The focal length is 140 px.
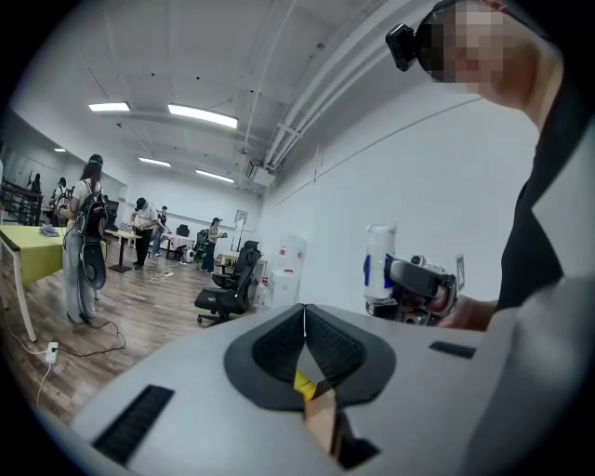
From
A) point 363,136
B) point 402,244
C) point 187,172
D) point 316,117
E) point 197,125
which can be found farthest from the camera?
point 187,172

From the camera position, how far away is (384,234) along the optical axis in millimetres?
136

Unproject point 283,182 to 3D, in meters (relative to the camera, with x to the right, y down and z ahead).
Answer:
(-0.385, -1.314, 3.247)

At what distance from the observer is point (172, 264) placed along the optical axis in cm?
306.8

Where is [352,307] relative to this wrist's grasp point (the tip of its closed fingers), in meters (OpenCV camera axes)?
(0.385, 0.462, 0.820)

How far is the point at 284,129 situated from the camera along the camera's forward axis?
165.8 cm

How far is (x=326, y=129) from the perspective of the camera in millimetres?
1806

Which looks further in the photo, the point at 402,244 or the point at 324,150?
the point at 324,150

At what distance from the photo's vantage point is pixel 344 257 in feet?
3.68

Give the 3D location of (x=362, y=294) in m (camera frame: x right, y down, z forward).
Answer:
(0.440, 0.401, 0.894)

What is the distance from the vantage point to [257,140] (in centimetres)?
291.5

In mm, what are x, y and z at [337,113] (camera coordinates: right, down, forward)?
(555, -1765, 1588)

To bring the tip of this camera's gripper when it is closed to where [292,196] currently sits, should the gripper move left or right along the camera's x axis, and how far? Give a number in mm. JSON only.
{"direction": "left", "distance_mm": 130}

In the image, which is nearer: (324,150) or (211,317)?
(211,317)

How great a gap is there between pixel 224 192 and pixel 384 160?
210.35 inches

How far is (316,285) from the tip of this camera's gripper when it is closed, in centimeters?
133.8

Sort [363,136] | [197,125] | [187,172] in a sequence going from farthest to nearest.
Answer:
1. [187,172]
2. [197,125]
3. [363,136]

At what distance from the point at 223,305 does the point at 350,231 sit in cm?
141.0

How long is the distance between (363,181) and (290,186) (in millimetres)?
1851

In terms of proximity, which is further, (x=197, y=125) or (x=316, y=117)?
(x=197, y=125)

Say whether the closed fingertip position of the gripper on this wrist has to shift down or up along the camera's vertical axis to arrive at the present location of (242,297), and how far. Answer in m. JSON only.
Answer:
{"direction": "down", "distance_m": 0.600}

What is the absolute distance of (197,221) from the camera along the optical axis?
454.6 centimetres

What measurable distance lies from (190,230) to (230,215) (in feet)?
5.36

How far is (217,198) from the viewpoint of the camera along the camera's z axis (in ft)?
15.48

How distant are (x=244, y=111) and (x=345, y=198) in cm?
275.6

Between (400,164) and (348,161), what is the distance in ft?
1.98

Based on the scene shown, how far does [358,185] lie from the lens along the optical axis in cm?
111.6
